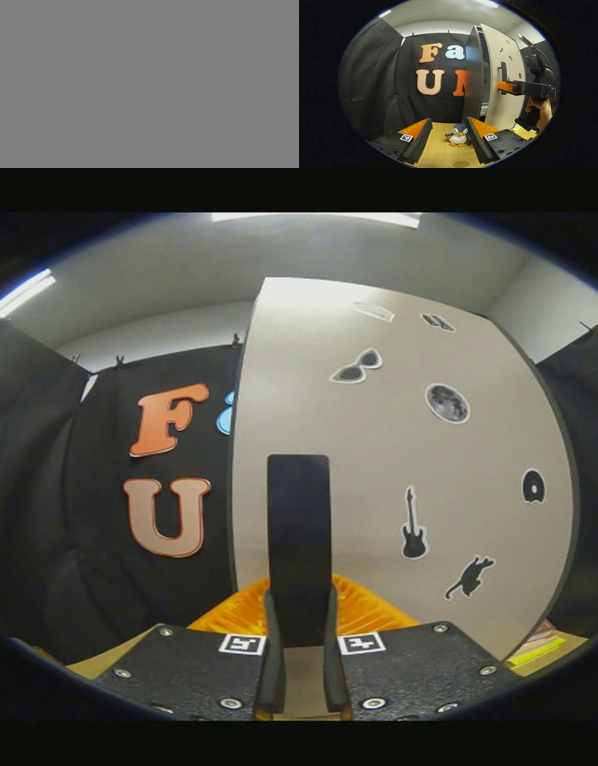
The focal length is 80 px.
Work out how far pixel (441, 118) is from the camera's viewpoint.
A. 763 mm
B. 505 mm
A
Need depth of the tall cabinet at pixel (472, 77) from the camera.
A. 955 mm
B. 96 mm
C. 206 mm
D. 443 mm
D
In three-dimensional space, how far apart are the small penguin plush at pixel (458, 136) and the tall cabinet at pixel (472, 77)?
A. 454 mm
B. 217 mm
C. 954 mm
A
Pixel (408, 52) closer than the small penguin plush at pixel (458, 136)?
A. Yes
B. No
B
